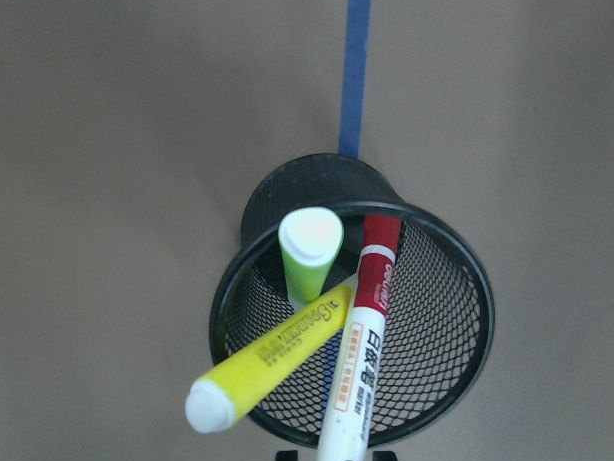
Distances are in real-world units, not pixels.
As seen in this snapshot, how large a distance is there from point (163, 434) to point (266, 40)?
22.3cm

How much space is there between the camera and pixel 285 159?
22.2cm

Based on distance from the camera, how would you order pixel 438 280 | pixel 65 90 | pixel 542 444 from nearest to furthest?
pixel 438 280
pixel 65 90
pixel 542 444

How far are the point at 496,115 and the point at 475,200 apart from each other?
42 mm

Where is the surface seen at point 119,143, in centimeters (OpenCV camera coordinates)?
(-8.7, -4.0, 21.4)

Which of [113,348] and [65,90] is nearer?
[65,90]

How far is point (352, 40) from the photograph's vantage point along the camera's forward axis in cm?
20.7

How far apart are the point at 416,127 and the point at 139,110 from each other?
0.129 m

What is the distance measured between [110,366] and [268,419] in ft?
0.444

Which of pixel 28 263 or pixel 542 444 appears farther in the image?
pixel 542 444

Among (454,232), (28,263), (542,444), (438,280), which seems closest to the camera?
(454,232)

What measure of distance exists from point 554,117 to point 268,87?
138 millimetres

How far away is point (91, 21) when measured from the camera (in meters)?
0.197

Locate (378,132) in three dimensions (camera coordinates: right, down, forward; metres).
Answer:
(0.034, -0.047, 0.221)

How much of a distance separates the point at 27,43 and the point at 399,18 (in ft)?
0.532

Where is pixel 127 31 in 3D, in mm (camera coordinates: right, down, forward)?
(-78, -86, 199)

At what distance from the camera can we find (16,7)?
0.634 feet

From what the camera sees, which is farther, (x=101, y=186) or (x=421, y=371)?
(x=101, y=186)

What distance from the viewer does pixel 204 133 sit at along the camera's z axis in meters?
0.215

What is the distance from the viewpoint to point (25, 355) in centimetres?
24.7

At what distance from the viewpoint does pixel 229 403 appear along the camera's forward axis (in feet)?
0.408

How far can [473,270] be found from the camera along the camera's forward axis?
0.467 feet

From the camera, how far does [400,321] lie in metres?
0.209
